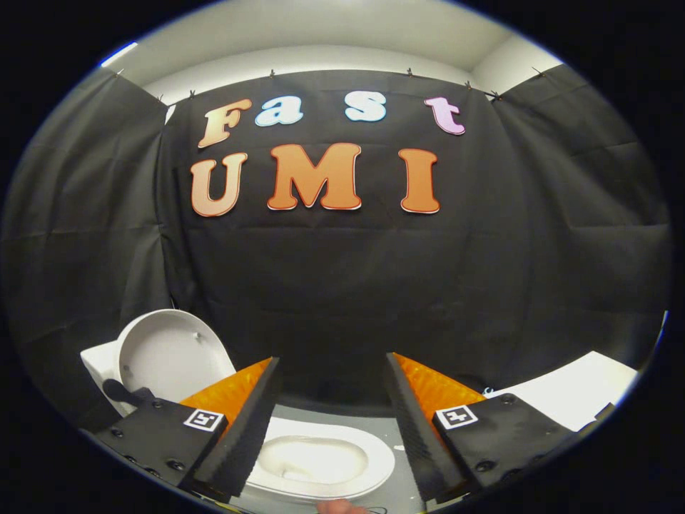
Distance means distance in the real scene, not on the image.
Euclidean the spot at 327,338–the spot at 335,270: 39.3 centimeters.
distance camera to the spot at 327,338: 107.6 centimeters.
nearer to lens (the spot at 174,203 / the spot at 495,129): The spot at 495,129.
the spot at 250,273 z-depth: 107.7 centimeters.
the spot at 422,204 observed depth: 97.1 centimeters.
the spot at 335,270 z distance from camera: 103.4 centimeters.
